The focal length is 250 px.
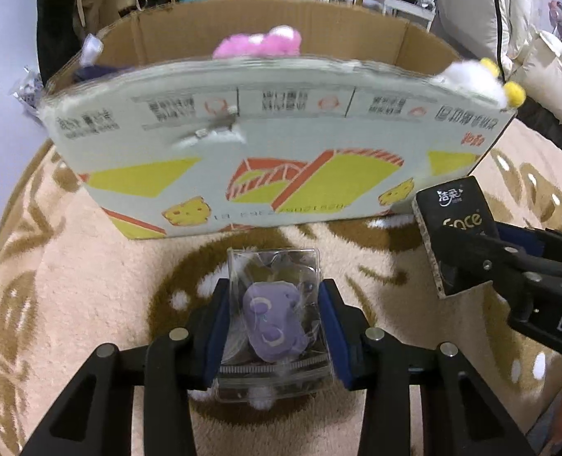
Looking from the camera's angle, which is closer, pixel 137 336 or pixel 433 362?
pixel 433 362

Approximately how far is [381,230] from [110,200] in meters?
0.154

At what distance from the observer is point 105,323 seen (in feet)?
0.351

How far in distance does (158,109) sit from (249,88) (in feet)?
0.098

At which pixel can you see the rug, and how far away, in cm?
[74,302], 10.8 cm

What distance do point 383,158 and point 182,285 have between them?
11.9 cm

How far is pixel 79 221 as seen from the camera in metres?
0.136

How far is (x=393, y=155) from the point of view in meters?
0.108

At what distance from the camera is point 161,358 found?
62 millimetres

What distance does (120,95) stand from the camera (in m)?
0.059

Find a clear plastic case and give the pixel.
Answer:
[274, 323]

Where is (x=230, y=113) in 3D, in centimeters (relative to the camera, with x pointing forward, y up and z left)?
(7.7, 3.8, 1.6)

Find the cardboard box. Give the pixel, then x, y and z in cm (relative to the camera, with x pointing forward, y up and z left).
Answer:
[280,150], at (9.6, 3.0, 0.0)

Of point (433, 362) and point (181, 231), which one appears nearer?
point (433, 362)

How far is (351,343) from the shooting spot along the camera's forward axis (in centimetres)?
7.4

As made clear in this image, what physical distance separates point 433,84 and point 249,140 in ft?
0.247

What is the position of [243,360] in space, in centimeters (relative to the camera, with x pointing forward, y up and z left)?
(10.5, -6.1, 1.7)

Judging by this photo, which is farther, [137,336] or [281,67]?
[137,336]

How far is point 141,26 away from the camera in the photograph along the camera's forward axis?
12.8 centimetres

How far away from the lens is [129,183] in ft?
0.310
